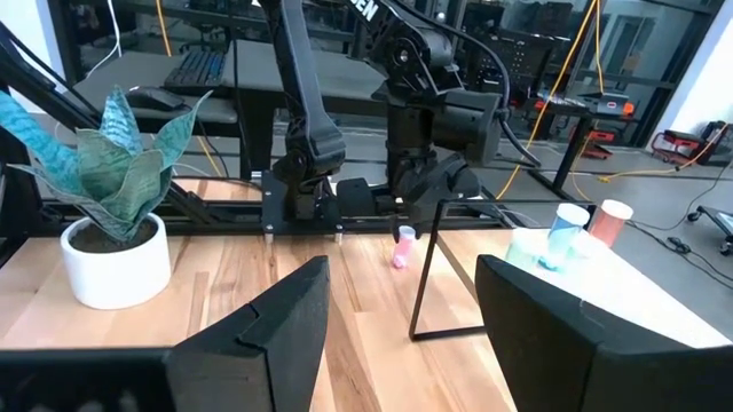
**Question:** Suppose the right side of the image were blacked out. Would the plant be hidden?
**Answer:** no

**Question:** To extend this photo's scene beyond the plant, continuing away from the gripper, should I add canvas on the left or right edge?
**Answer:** left

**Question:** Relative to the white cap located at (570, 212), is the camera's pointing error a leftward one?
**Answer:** yes

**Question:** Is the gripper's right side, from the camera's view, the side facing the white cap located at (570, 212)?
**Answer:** yes

